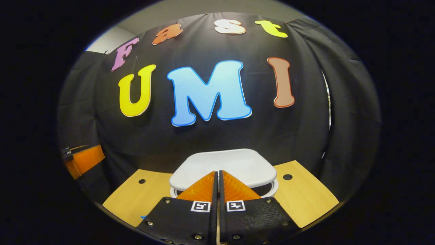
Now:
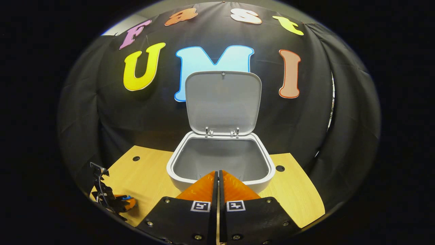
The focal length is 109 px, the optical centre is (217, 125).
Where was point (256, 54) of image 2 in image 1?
[245, 67]
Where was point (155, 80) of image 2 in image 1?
[151, 105]
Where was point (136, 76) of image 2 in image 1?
[132, 101]
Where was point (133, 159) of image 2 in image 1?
[139, 182]
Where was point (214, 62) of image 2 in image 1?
[206, 82]
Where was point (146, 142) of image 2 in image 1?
[150, 165]
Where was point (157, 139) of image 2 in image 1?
[160, 162]
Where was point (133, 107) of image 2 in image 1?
[133, 132]
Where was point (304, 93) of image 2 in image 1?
[299, 98]
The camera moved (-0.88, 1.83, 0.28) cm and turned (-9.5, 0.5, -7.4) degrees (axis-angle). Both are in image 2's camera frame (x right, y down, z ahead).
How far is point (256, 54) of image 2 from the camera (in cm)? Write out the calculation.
Same point in image 1: (245, 67)
Lens distortion: too large to triangulate
Estimated depth ≈ 35.6 cm
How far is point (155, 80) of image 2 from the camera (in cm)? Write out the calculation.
Same point in image 1: (151, 105)
Lens distortion: too large to triangulate
Estimated depth ≈ 42.2 cm
